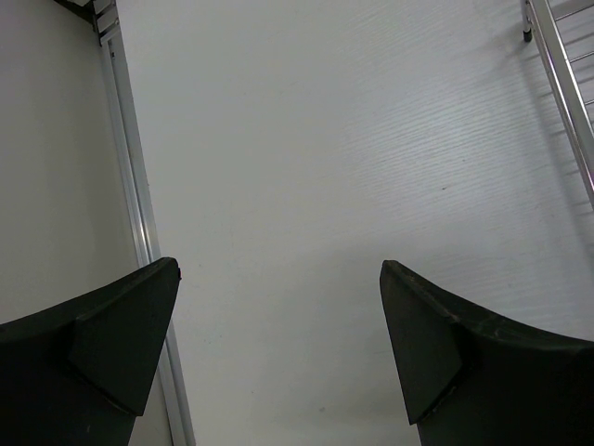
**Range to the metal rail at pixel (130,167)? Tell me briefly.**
Around 47.2 cm.

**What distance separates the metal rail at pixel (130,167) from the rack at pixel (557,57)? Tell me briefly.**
Around 44.9 cm.

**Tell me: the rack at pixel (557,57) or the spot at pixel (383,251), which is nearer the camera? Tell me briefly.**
Looks like the rack at pixel (557,57).

